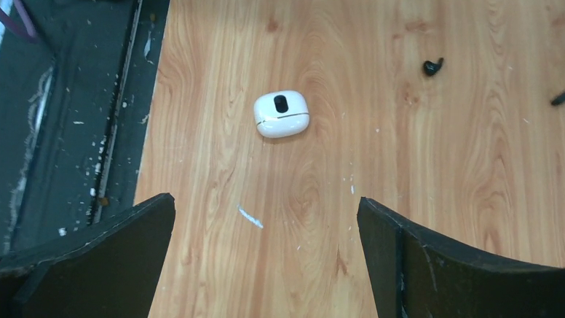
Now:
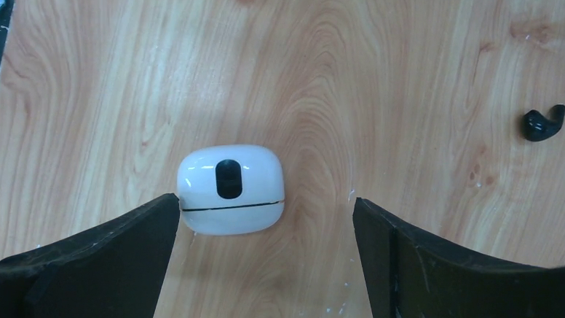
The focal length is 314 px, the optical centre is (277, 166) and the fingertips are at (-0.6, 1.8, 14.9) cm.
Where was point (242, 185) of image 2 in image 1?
[288, 105]
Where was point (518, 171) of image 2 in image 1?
[430, 93]
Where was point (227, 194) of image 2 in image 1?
[281, 110]
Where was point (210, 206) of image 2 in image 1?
[273, 117]
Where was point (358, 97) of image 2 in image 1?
[336, 67]
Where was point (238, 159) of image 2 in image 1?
[283, 94]
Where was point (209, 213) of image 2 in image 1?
[273, 122]
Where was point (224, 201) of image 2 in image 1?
[280, 114]
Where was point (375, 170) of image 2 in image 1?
[353, 102]
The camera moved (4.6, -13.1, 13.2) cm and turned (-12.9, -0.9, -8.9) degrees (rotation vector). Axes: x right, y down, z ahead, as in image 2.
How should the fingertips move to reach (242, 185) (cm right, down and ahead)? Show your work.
Same point in image 1: (288, 105)
Lens distortion: small
Corrected for the turn = (288, 105) rotated by (12.9, 0.9, 8.9) degrees = (310, 30)
Shift in y = 30 - 185 = -155 px
Pixels from centre = 30 - 166 = -136 px
Depth = (focal length * move down - pixels from centre * move ahead) / shift = (314 * (-13.1) - (-136) * 13.2) / (-155) = (-4113.4 - (-1795.2)) / (-155) = -2318.2 / (-155) = 15.0 cm
Right of the camera = (x - centre x) * depth / focal length = (242 - 277) * 15.0 / 314 = -1.7 cm
Down from the camera = (y - centre y) * depth / focal length = (185 - 166) * 15.0 / 314 = 0.9 cm
From the fingertips = (right, down, depth) - fingertips = (-1.7, 0.9, 15.0) - (-0.6, 1.8, 14.9) = (-1.1, -0.9, 0.1) cm
If I closed now, would that point be between the fingertips? maybe
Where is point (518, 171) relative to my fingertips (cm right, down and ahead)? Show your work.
Same point in image 1: (430, 93)
Lens distortion: small
Corrected for the turn = (430, 93) rotated by (12.9, 0.9, 8.9) degrees = (464, 40)
Shift in y = 40 - 171 = -131 px
Pixels from centre = 40 - 166 = -126 px
Depth = (focal length * move down - pixels from centre * move ahead) / shift = (314 * (-13.1) - (-126) * 13.2) / (-131) = (-4113.4 - (-1663.2)) / (-131) = -2450.2 / (-131) = 18.7 cm
Right of the camera ≈ 14.6 cm
Down from the camera ≈ 0.3 cm
From the fingertips = (right, down, depth) - fingertips = (14.6, 0.3, 18.7) - (-0.6, 1.8, 14.9) = (15.2, -1.5, 3.8) cm
If I closed now, would that point be between the fingertips? no
